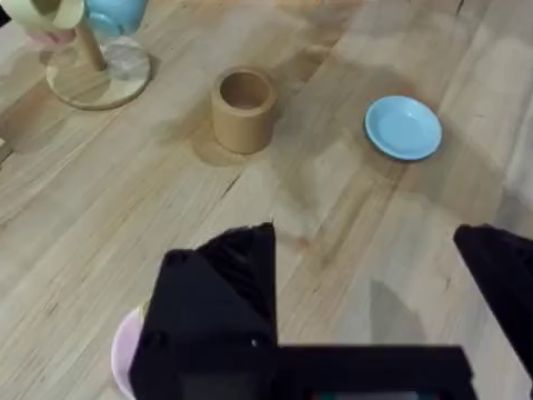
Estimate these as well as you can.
8 centimetres of clearance, enough for the tan container? Answer: Yep
Estimate the light blue plate @ [404, 131]'s real width, not how big it looks in the image. I need it in centimeters. A rough figure will do. Answer in a sentence. Answer: The span of the light blue plate @ [404, 131] from edge to edge is 8 centimetres.
How long is the tan container from one end to the other? I need it in centimeters. A rough figure will do. Answer in a sentence. Answer: Measured end to end, the tan container is approximately 8 centimetres.
Is the pink plate @ [128, 332] or the tan container the nearer one? Answer in a sentence. Answer: Out of the pink plate @ [128, 332] and the tan container, closest to the camera is the pink plate.
